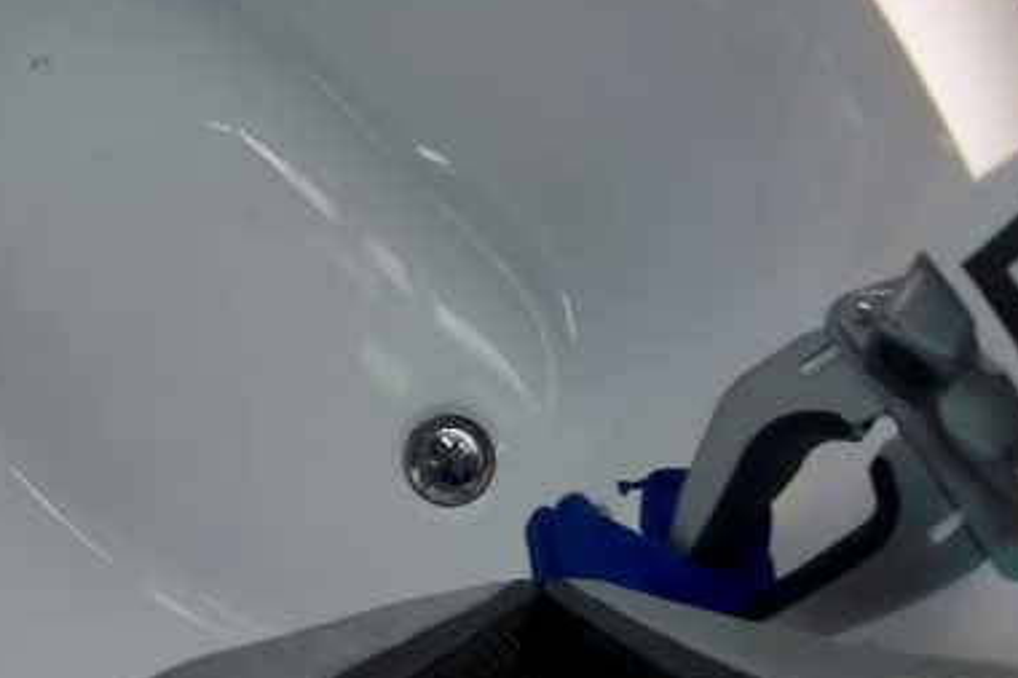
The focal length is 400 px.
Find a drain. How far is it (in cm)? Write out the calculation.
Location: (448, 459)
Opposite edges: (403, 459), (494, 459)
Apparent size = 494 - 403 = 91 px
Real size ≈ 6.7 cm
Depth = focal length · real size / apparent size = 400 · 6.7 / 91 = 29.5 cm
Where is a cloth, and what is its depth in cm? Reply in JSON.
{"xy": [609, 550], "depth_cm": 14.5}
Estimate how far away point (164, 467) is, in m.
0.203
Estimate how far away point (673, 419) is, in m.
0.291
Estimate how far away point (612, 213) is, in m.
0.281
